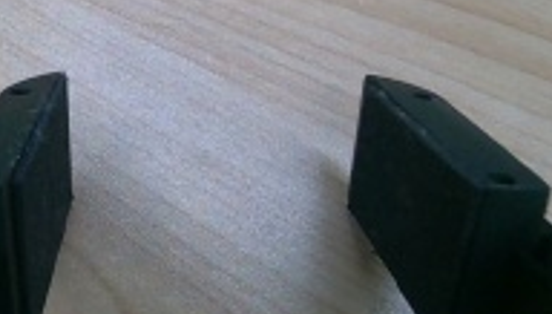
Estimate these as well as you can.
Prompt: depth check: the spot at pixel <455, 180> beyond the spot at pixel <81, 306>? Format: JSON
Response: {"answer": false}

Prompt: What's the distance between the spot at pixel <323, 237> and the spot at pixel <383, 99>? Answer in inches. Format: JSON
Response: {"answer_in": 1.2}

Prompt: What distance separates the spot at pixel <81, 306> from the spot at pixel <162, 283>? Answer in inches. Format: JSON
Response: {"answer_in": 0.5}

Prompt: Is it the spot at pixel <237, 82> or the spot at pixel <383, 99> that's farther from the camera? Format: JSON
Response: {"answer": "spot at pixel <237, 82>"}

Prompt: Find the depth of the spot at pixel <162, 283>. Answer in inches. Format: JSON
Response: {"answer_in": 4.0}

